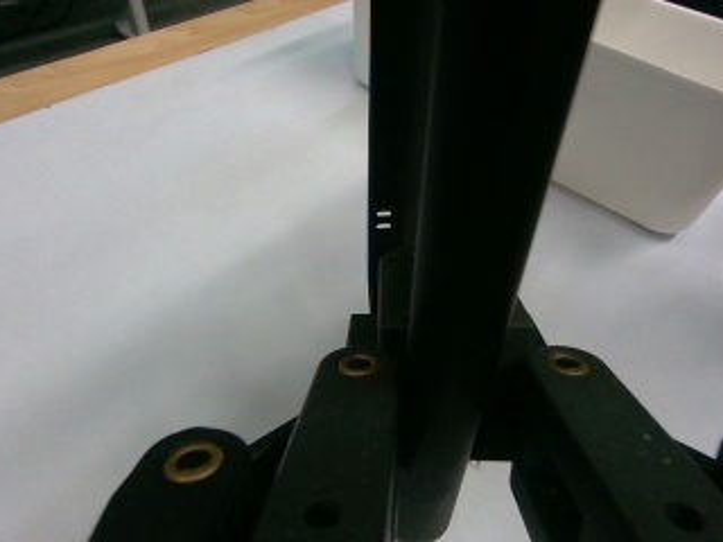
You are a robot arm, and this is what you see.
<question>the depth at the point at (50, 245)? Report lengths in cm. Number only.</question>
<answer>26.2</answer>
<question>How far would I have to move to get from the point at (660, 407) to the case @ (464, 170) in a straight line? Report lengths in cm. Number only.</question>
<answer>22.4</answer>
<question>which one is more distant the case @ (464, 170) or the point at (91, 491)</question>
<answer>point at (91, 491)</answer>
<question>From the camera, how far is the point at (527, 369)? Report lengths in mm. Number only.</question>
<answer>74</answer>
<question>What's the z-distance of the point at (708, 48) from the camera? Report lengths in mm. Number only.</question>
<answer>308</answer>
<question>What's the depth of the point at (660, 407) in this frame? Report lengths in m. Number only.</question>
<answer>0.219</answer>
